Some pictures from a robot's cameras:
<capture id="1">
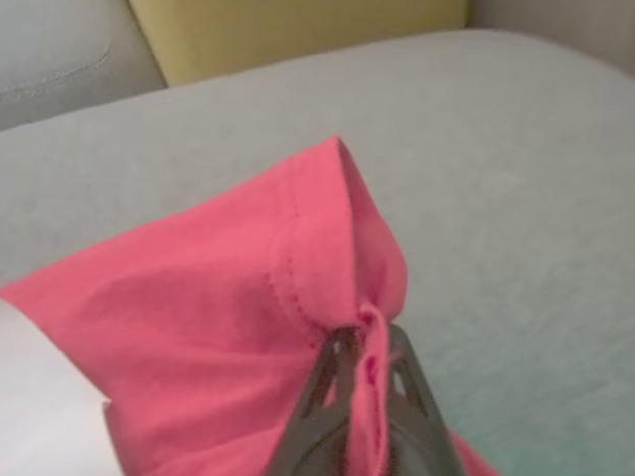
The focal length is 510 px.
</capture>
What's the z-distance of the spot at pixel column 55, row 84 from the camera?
50.1 centimeters.

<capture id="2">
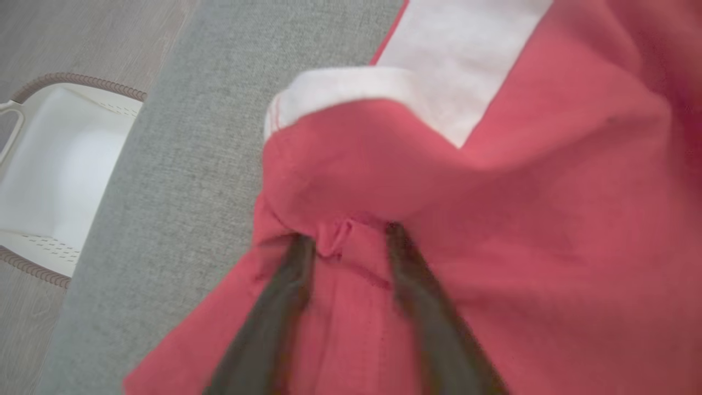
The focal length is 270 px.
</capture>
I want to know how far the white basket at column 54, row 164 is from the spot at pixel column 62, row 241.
12.1 centimeters.

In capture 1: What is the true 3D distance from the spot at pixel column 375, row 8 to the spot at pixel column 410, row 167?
31.6 centimeters.

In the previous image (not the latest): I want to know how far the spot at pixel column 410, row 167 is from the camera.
24.3 centimeters.

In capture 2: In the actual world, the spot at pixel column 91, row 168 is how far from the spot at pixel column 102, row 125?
6.4 centimeters.

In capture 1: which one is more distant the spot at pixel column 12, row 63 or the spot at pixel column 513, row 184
The spot at pixel column 12, row 63.

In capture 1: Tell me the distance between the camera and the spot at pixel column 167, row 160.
26.5 centimeters.

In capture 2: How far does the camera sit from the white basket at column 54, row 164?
35.5 centimeters.

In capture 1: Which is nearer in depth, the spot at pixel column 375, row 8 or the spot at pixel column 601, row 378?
The spot at pixel column 601, row 378.

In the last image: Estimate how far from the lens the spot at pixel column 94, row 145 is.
37.0 centimeters.

